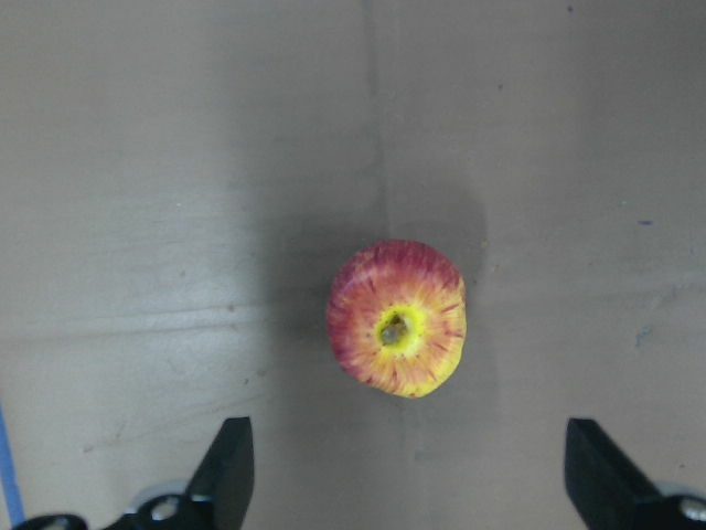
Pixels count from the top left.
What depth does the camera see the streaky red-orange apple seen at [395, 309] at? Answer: 215 millimeters.
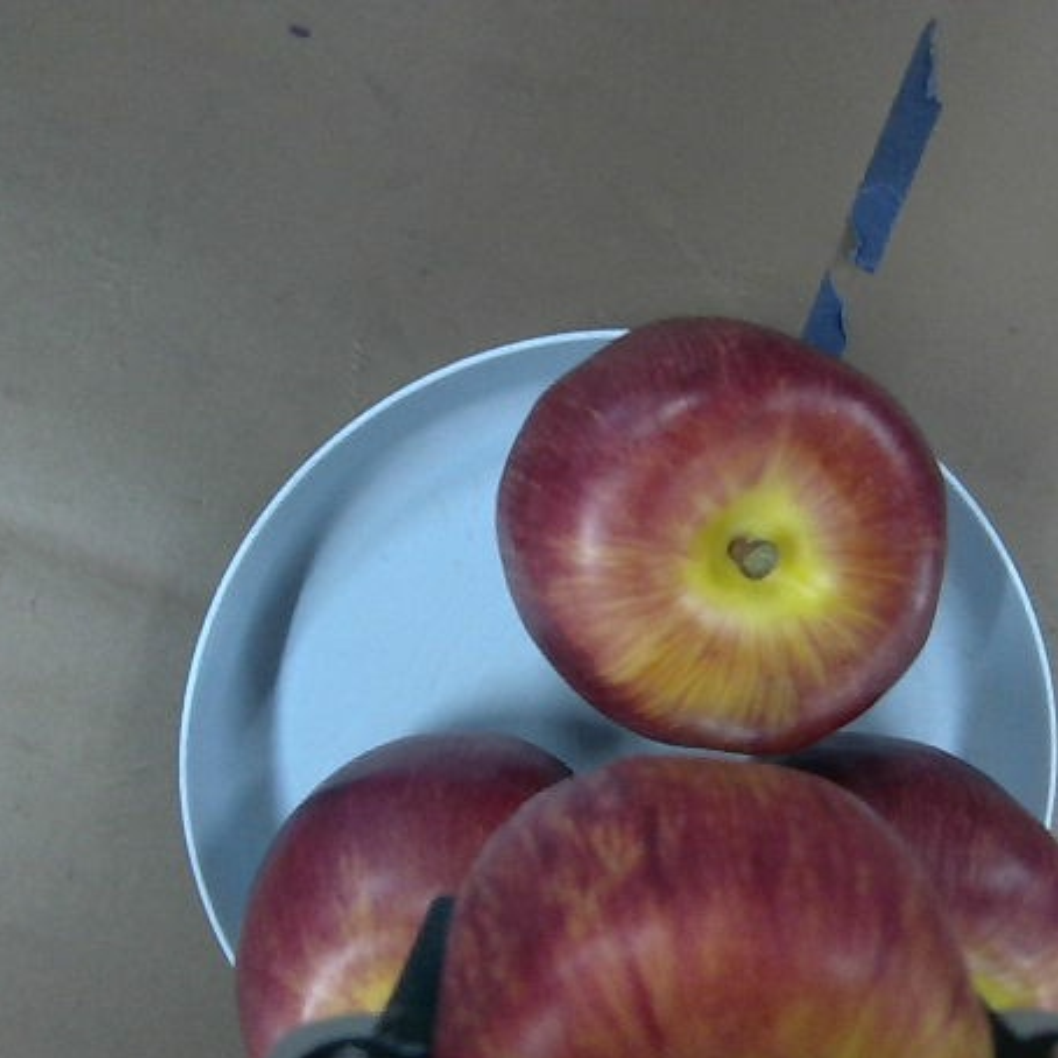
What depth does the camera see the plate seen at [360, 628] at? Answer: 235 millimeters.
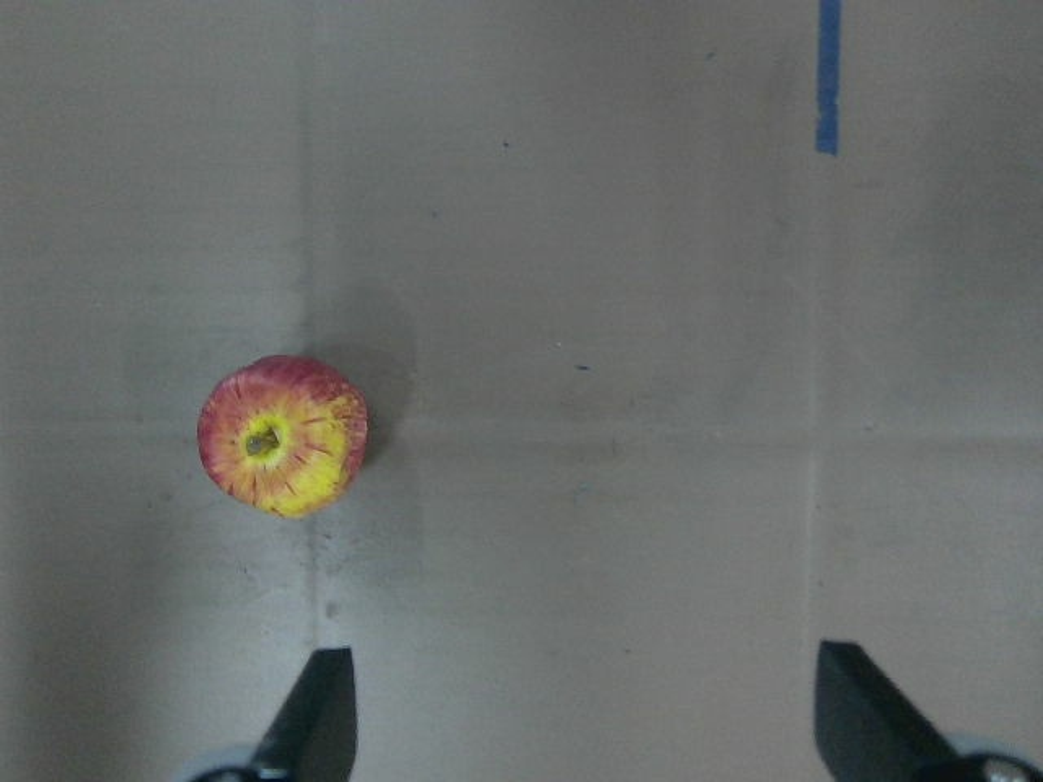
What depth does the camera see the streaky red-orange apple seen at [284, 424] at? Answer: 313 millimeters.
